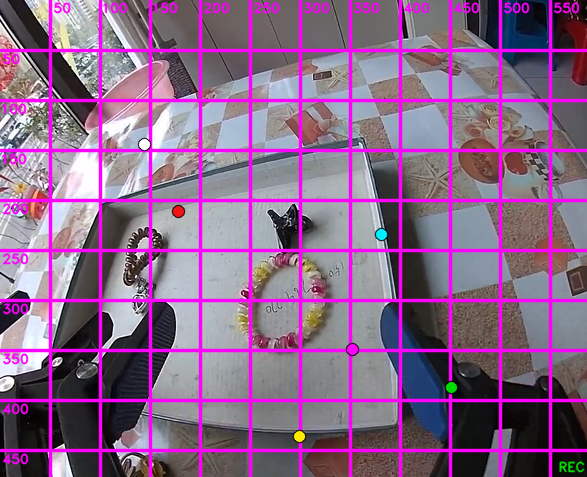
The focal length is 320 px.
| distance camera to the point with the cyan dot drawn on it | 20.4 cm |
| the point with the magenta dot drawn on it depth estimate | 19.2 cm |
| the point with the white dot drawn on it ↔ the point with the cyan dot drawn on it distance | 39.0 cm |
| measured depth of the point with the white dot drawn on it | 42.9 cm |
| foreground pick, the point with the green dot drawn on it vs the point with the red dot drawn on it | the point with the green dot drawn on it |
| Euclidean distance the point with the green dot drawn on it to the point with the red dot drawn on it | 29.8 cm |
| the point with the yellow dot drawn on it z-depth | 17.2 cm |
